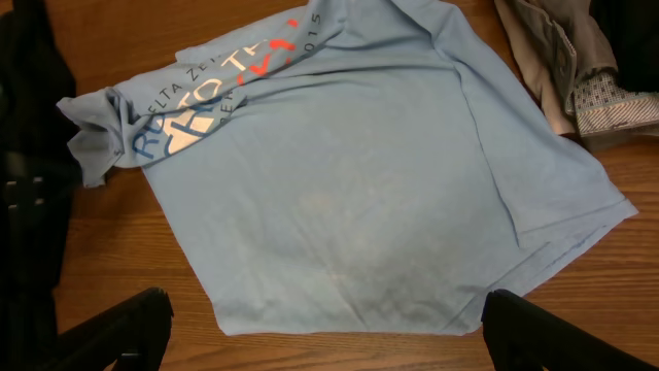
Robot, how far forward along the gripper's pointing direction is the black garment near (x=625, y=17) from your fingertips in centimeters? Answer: 20.0 cm.
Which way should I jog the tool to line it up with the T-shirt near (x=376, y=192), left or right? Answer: Right.
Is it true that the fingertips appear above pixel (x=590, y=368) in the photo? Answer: Yes.
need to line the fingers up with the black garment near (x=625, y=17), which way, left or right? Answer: Right.
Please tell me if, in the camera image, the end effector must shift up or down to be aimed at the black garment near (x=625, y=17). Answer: Up.
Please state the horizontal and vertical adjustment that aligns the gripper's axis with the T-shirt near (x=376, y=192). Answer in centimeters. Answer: Right by 5.4 cm and down by 9.3 cm.
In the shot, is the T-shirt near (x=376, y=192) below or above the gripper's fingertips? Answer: Above.
